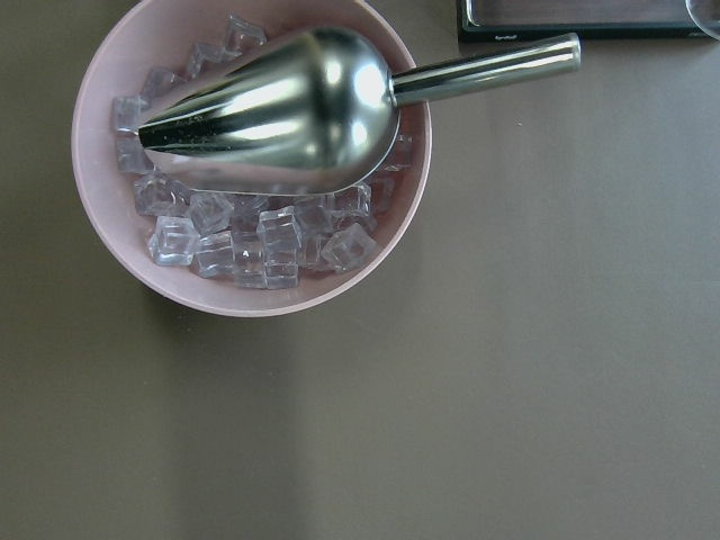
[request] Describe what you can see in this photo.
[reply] A round pink container full of clear ice-like cubes sits on a plain grey-brown surface, with a shiny metal scoop lying on top of the cubes. Part of a dark-edged, rectangular object is visible at the top right, next to the edge of something clear and rounded. The rest of the surface is mostly empty.
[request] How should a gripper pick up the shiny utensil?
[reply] Grip it firmly by its straight handle
[request] hey which is further back, point (x=563, y=29) or the metal scoop at pixel (x=282, y=107)
[reply] point (x=563, y=29)
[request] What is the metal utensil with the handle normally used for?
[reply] Scooping up ice or other loose items
[request] Which would the camera see as farther away: point (x=68, y=333) or point (x=408, y=118)?
[reply] point (x=68, y=333)
[request] Measure point (x=615, y=432) to point (x=68, y=333), straight line. [cm] Number only.
[reply] 40.8
